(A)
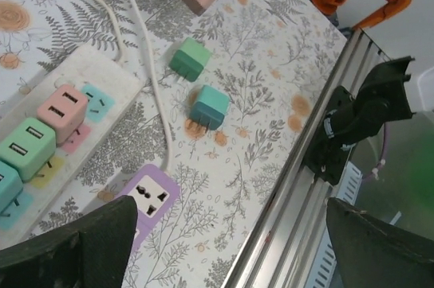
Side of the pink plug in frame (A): left.
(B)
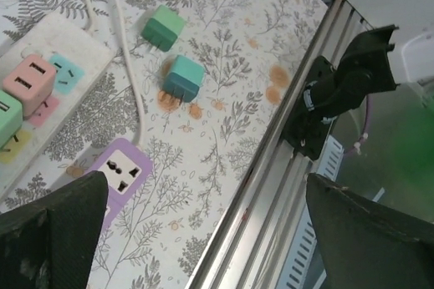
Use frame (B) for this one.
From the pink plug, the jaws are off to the right as seen in the photo.
